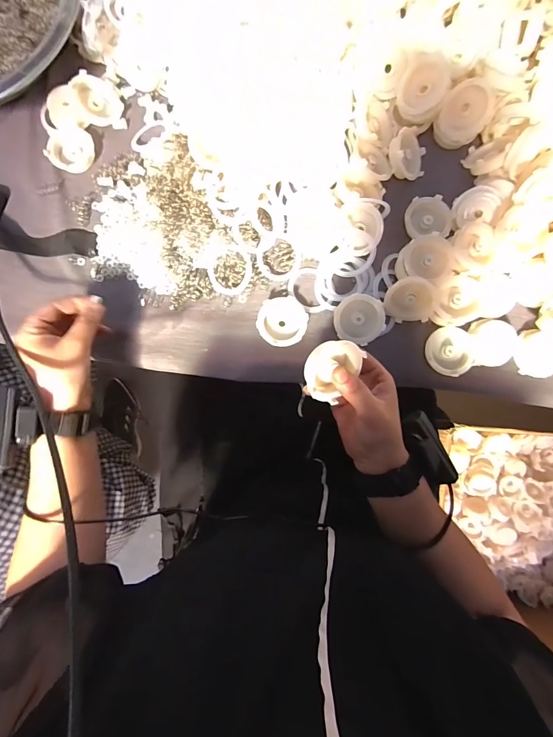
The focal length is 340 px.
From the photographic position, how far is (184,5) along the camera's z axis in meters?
0.366

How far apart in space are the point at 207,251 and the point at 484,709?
0.466 metres

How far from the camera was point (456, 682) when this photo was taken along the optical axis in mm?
248

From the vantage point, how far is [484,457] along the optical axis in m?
0.781

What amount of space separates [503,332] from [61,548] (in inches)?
19.56

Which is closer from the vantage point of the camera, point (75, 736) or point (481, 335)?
point (75, 736)

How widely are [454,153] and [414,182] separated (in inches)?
2.80

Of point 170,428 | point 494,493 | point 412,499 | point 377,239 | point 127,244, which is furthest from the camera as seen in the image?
point 494,493

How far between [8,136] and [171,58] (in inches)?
8.91

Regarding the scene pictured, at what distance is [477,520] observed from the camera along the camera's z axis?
73.9 cm

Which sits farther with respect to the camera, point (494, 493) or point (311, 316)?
point (494, 493)

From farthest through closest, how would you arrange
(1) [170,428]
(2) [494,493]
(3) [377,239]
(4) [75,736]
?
1. (2) [494,493]
2. (1) [170,428]
3. (3) [377,239]
4. (4) [75,736]

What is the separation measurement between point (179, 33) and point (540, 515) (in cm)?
107.3

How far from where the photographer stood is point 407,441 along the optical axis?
32.0 centimetres

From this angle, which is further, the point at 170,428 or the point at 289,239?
the point at 170,428

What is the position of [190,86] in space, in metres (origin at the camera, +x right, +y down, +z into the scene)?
(-0.103, -0.340, 0.404)

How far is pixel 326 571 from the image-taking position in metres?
0.261

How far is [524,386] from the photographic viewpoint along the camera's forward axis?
391mm

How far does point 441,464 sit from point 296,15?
50.1 cm

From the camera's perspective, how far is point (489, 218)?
377mm

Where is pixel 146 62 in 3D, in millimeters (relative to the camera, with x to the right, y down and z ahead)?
(-155, -366, 400)

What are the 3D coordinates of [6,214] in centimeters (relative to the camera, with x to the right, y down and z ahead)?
(-33.2, -18.9, 41.1)

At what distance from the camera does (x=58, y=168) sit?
41.2 cm
